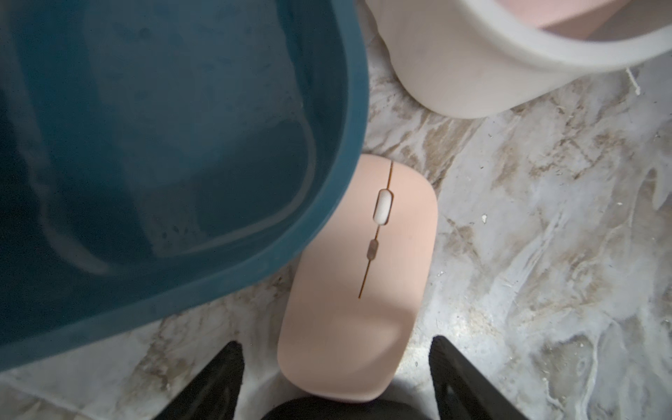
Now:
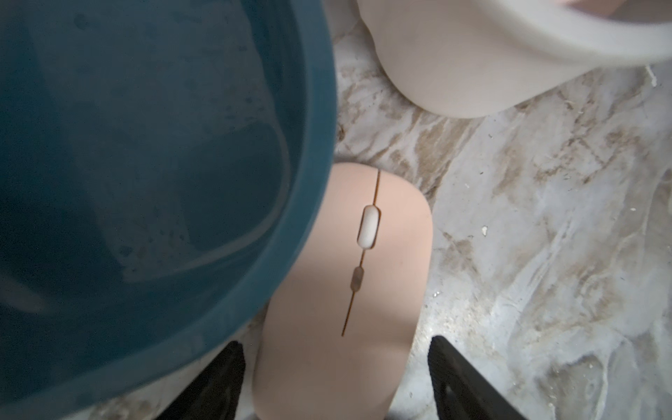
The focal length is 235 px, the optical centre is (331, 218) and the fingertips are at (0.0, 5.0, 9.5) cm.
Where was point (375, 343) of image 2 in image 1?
[386, 307]
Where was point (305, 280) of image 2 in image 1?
[328, 245]
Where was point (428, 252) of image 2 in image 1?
[434, 231]
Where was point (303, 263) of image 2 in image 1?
[327, 233]
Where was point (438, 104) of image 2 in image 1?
[443, 106]
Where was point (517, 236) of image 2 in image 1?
[514, 224]
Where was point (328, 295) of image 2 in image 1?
[347, 262]
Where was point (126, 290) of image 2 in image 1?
[158, 263]
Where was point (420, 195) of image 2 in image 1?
[427, 184]
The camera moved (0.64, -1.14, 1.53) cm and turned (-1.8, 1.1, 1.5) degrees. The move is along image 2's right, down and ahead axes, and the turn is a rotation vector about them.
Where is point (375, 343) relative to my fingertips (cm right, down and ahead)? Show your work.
Match in image 1: (386, 307)
Lens distortion: small
With the camera's turn undone = (386, 307) rotated by (1.8, -1.1, -1.5) degrees = (383, 297)
Disparity in y = 297 - 343 = -46 px
Pixels from centre = 297 - 218 = 79 px
Depth = (focal length · move down - pixels from centre · move ahead) / disparity = (235 · (-1.14) - 79 · 1.53) / (-46) = (-267.9 - 120.87) / (-46) = -388.77 / (-46) = 8.5 cm
Right of the camera ≈ 1.6 cm
Down from the camera ≈ 4.2 cm
Offset = (right, down, depth) - fingertips = (1.6, 4.2, 8.5) - (0.0, 5.0, 9.5) = (1.6, -0.8, -1.0) cm
Between the fingers? maybe
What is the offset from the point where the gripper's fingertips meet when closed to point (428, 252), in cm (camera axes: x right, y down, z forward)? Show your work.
Match in image 1: (434, 231)
Lens distortion: small
With the camera's turn undone = (434, 231) rotated by (1.8, -1.1, -1.5) degrees = (429, 221)
Disparity in y = 221 - 252 = -31 px
Pixels from centre = 221 - 218 = 3 px
Depth = (focal length · move down - pixels from centre · move ahead) / disparity = (235 · (-1.14) - 3 · 1.53) / (-31) = (-267.9 - 4.59) / (-31) = -272.49 / (-31) = 8.8 cm
Right of the camera = (x - centre x) · depth / focal length = (428 - 331) · 8.8 / 235 = 3.6 cm
Down from the camera = (y - centre y) · depth / focal length = (252 - 218) · 8.8 / 235 = 1.3 cm
Offset = (right, down, depth) - fingertips = (3.6, 1.3, 8.8) - (0.0, 5.0, 9.5) = (3.6, -3.7, -0.7) cm
Between the fingers? no
